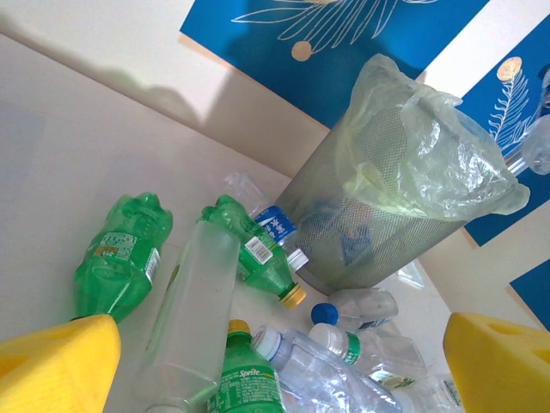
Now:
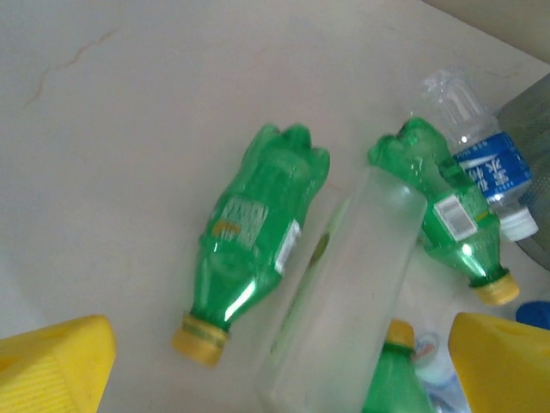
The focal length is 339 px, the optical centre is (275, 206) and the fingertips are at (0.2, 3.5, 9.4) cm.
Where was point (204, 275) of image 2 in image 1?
[85, 289]
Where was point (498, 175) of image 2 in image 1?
[278, 227]
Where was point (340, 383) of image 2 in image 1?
[204, 348]
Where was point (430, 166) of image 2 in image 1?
[238, 222]
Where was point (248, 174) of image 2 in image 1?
[116, 221]
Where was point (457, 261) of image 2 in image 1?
[267, 280]
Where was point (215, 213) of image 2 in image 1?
[92, 246]
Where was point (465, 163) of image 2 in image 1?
[259, 223]
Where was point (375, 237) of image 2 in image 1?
[211, 259]
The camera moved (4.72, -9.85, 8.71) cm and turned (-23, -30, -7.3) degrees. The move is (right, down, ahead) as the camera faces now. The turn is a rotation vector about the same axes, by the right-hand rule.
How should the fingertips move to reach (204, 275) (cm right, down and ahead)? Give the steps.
Match in image 1: (85, 289)
Lens distortion: small
Without the rotation = (85, 289) rotated by (23, 30, 7.3) degrees = (282, 135)
Shift in y = 135 - 275 = -140 px
Pixels from centre = 135 - 206 = -71 px
Depth = (focal length * move down - pixels from centre * move ahead) / shift = (339 * (-9.85) - (-71) * 8.71) / (-140) = (-3339.15 - (-618.41)) / (-140) = -2720.74 / (-140) = 19.4 cm
Right of the camera = (x - centre x) * depth / focal length = (204 - 275) * 19.4 / 339 = -4.1 cm
Down from the camera = (y - centre y) * depth / focal length = (275 - 206) * 19.4 / 339 = 3.9 cm
Offset = (right, down, depth) - fingertips = (-4.1, 3.9, 19.4) - (0.2, 3.5, 9.4) = (-4.3, 0.4, 10.0) cm
Between the fingers? no
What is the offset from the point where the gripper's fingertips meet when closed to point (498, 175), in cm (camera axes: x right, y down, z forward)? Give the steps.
Match in image 1: (278, 227)
Lens distortion: small
Without the rotation = (278, 227) rotated by (23, 30, 7.3) degrees = (491, 89)
Shift in y = 89 - 175 = -86 px
Pixels from centre = 89 - 206 = -117 px
Depth = (focal length * move down - pixels from centre * move ahead) / shift = (339 * (-9.85) - (-117) * 8.71) / (-86) = (-3339.15 - (-1019.07)) / (-86) = -2320.08 / (-86) = 27.0 cm
Right of the camera = (x - centre x) * depth / focal length = (498 - 275) * 27.0 / 339 = 17.8 cm
Down from the camera = (y - centre y) * depth / focal length = (175 - 206) * 27.0 / 339 = -2.5 cm
Offset = (right, down, depth) - fingertips = (17.8, -2.5, 27.0) - (0.2, 3.5, 9.4) = (17.6, -6.0, 17.6) cm
Between the fingers? no
